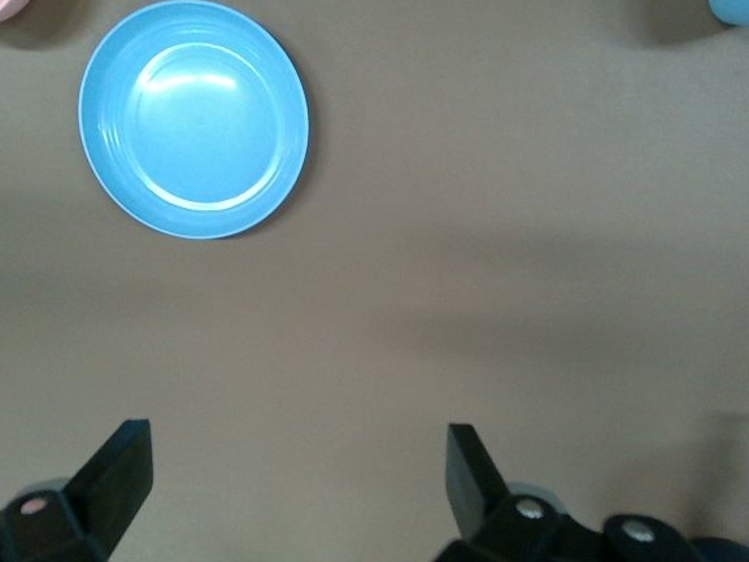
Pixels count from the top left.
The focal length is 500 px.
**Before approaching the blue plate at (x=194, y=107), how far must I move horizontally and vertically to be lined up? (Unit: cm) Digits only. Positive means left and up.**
(+11.3, +15.5)

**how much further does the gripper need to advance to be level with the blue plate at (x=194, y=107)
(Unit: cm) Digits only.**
30.0

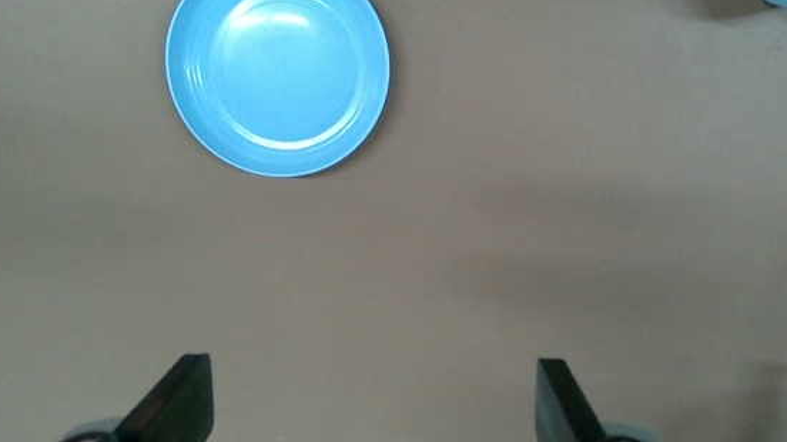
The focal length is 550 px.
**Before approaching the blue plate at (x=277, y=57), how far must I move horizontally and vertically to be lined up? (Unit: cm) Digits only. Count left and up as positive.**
(+11.3, +12.3)

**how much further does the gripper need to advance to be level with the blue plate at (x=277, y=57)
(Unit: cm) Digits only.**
35.9

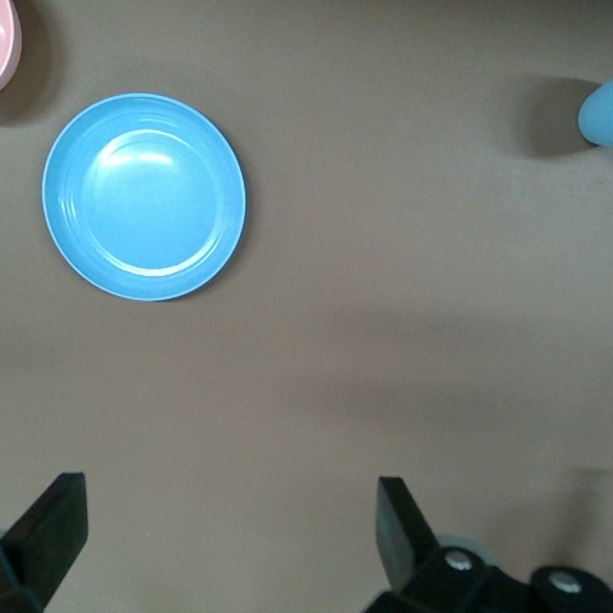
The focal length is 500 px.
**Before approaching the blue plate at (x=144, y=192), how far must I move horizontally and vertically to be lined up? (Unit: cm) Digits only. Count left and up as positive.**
(+11.1, +13.7)

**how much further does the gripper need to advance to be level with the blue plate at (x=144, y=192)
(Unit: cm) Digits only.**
35.5

